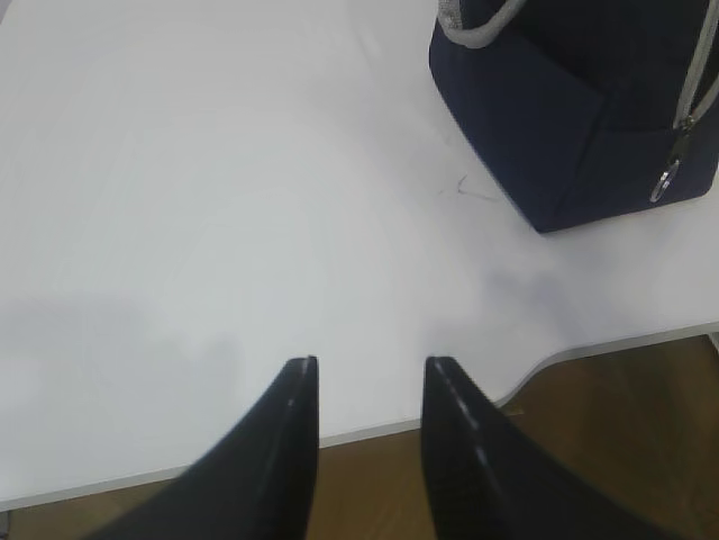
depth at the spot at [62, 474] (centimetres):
32.9
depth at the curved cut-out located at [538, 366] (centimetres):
35.3
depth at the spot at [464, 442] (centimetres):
8.3
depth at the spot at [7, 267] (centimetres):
42.3
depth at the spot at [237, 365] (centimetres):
36.3
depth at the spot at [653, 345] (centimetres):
42.2
